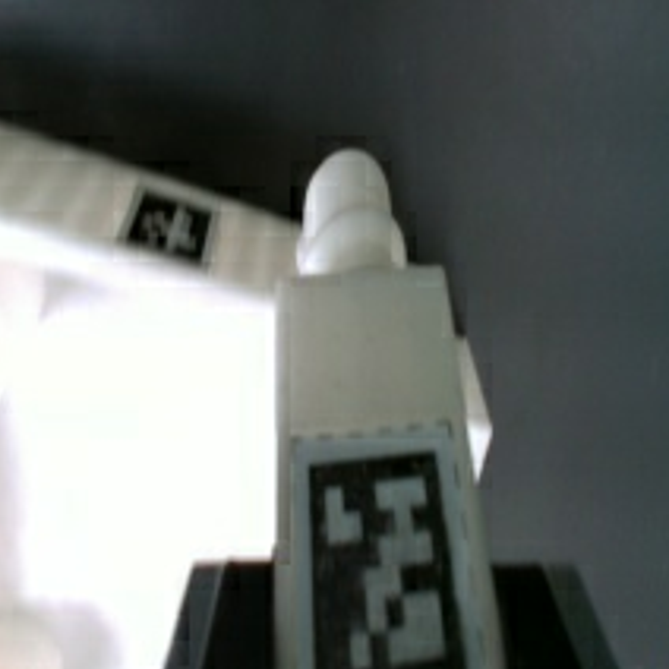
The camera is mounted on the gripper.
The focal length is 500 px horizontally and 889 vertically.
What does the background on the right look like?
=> It is a plain, dark grey surface.
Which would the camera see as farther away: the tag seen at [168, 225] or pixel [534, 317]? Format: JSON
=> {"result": "pixel [534, 317]"}
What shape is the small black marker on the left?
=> Square
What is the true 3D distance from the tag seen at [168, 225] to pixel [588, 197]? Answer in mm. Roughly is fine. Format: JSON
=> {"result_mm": 137}
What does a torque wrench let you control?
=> How tightly a fastener is turned
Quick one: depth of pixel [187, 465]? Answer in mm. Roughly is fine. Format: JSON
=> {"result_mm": 192}
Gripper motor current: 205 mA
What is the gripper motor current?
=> The gripper motor current is 205 mA.
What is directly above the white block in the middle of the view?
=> A rounded white knob
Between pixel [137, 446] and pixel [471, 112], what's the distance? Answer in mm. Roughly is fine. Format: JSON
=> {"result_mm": 136}
